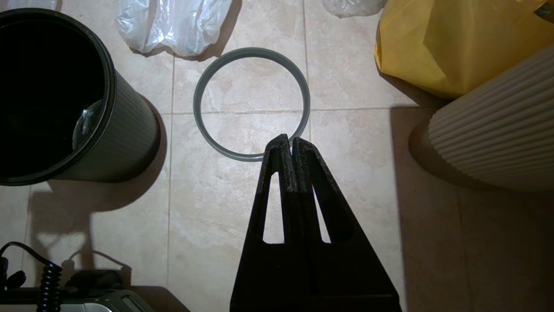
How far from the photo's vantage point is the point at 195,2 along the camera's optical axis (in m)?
0.662

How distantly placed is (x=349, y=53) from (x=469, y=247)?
0.489m

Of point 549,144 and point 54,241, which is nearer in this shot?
point 549,144

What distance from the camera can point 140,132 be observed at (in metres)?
0.556

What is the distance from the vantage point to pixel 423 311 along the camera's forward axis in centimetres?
62.5

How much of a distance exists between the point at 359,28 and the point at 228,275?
0.622 m

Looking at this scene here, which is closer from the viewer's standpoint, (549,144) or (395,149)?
(549,144)

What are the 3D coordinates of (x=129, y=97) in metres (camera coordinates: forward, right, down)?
(0.499, -0.243, -0.096)

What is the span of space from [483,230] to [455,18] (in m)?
0.430

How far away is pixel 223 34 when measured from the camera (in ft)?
2.352

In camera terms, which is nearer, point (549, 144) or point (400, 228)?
point (549, 144)

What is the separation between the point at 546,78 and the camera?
0.354 metres

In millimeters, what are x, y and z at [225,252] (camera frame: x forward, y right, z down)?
(640, -107, 200)

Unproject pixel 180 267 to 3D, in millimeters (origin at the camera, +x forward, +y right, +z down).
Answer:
(633, -200, 231)

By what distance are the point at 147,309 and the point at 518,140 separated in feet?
1.849

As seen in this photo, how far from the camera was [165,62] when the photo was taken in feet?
2.305

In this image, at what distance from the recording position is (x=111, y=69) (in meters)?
0.433

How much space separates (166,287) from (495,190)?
70.8cm

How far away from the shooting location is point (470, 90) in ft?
1.790

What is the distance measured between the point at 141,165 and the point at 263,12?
1.459 ft

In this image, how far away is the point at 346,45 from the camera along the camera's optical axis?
0.718 metres
